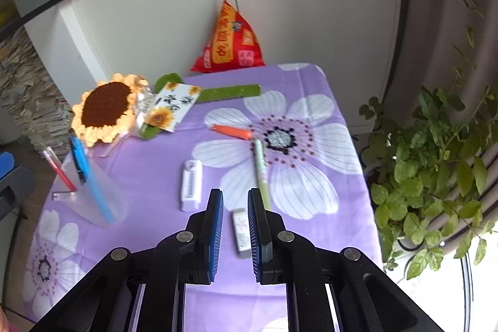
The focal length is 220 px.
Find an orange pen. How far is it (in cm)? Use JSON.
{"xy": [233, 131], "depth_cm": 33.6}
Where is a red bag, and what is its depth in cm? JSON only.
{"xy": [233, 43], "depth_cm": 48.4}
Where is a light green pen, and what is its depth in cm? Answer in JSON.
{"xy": [260, 169], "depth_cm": 28.7}
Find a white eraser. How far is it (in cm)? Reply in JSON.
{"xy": [241, 233], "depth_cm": 22.9}
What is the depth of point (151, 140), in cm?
37.2
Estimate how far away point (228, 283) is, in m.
0.199
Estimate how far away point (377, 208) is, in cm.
40.8
